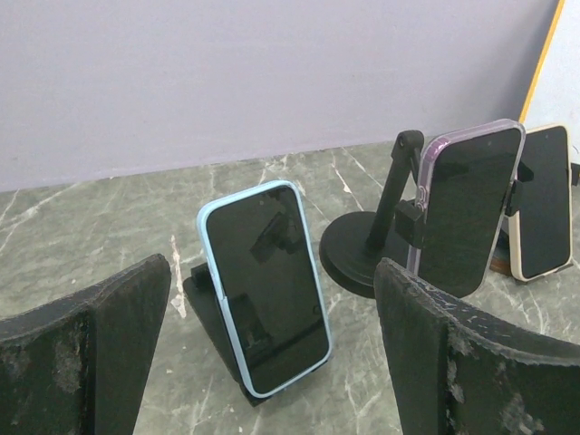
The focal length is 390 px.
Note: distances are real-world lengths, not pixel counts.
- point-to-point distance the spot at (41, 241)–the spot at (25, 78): 16.8 centimetres
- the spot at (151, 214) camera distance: 44.2 centimetres
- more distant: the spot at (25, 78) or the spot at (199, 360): The spot at (25, 78)
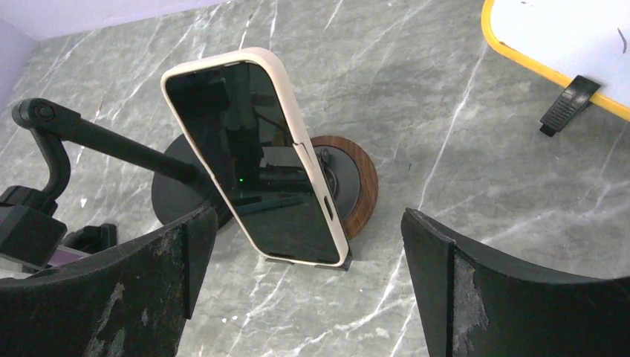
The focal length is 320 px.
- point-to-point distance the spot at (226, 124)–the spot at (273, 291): 14.5 centimetres
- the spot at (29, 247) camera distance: 15.8 centimetres
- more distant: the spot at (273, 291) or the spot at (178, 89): The spot at (273, 291)
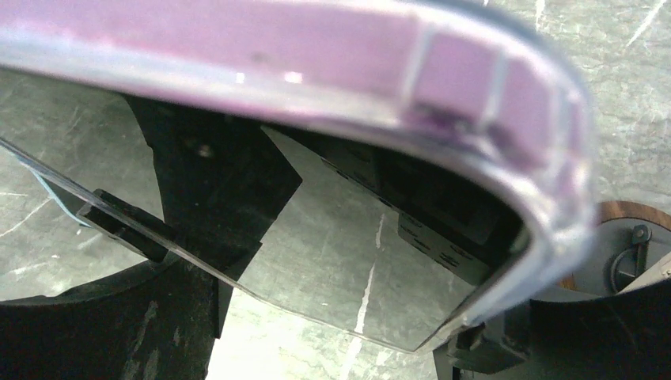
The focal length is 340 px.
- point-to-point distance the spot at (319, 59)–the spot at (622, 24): 30.9 centimetres
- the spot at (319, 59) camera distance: 3.6 centimetres
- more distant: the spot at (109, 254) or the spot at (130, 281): The spot at (109, 254)
